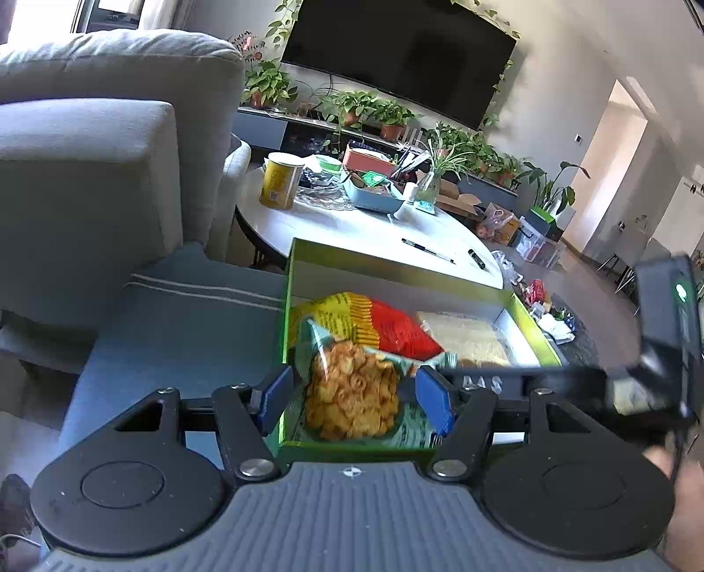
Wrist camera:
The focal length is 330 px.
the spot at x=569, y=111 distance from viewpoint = 2186 mm
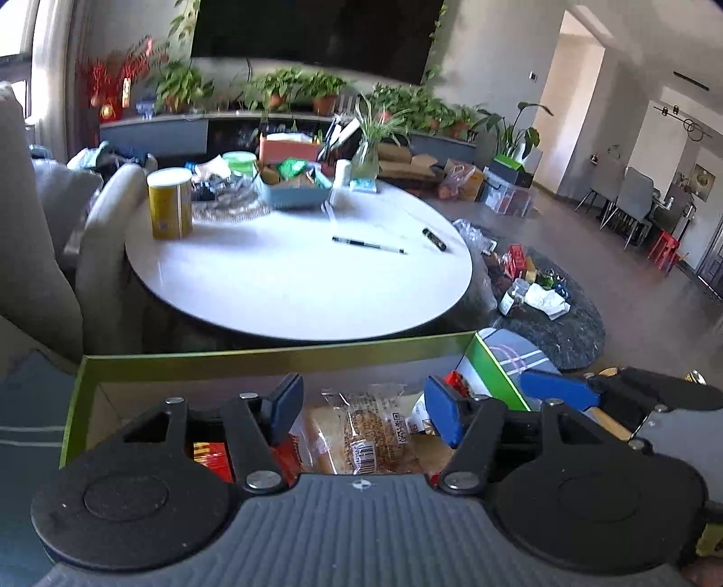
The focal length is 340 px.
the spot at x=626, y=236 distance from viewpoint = 3028 mm
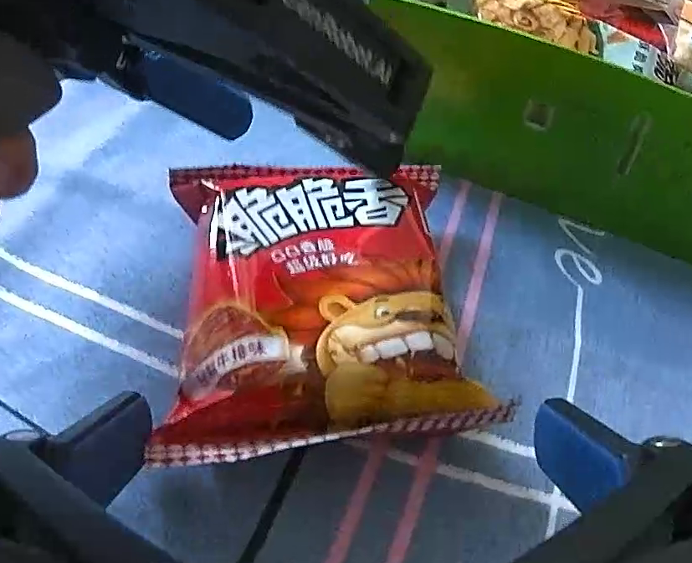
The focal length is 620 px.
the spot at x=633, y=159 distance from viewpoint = 202 mm
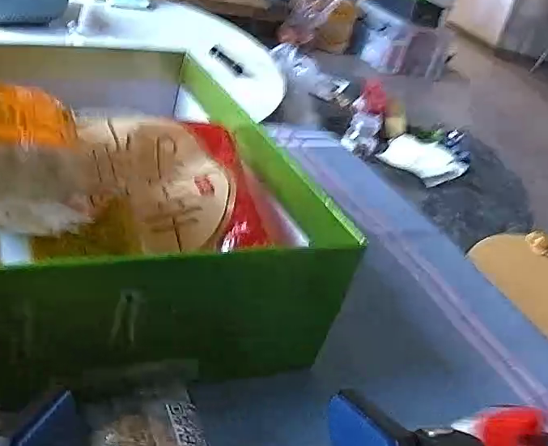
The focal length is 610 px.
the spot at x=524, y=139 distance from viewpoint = 2588 mm
